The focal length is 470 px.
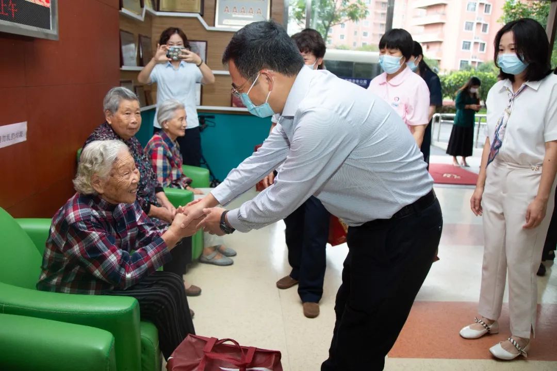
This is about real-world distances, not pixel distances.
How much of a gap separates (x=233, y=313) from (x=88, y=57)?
1966mm

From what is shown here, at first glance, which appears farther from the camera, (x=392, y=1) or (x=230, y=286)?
(x=392, y=1)

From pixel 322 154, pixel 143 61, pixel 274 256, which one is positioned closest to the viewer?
pixel 322 154

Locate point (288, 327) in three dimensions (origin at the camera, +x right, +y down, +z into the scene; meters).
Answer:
(0.05, 0.78, 2.54)

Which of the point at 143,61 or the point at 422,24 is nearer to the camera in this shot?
the point at 143,61

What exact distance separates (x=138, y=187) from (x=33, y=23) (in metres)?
0.97

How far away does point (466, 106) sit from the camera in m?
6.89

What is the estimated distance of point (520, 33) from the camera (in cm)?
208

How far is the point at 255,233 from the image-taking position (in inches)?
158

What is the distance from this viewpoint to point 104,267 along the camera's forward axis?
66.0 inches

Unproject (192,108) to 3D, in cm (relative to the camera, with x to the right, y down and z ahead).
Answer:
(-81, -73, 441)

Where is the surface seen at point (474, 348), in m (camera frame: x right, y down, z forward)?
(1.02, 0.85, 2.43)

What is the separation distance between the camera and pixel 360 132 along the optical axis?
4.42 feet

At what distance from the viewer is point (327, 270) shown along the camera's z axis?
3.35 m

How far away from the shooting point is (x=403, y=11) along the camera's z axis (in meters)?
5.86

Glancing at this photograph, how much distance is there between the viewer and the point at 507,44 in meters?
2.13

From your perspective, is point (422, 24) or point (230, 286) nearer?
point (230, 286)

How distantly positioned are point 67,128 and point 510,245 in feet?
8.44

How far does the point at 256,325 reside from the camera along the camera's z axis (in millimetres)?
2545

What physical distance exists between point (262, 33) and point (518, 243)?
1.62 meters

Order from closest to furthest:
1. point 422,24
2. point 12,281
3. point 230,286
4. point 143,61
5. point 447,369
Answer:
point 12,281, point 447,369, point 230,286, point 143,61, point 422,24

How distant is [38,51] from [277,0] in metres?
3.44

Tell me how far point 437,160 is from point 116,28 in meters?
5.82
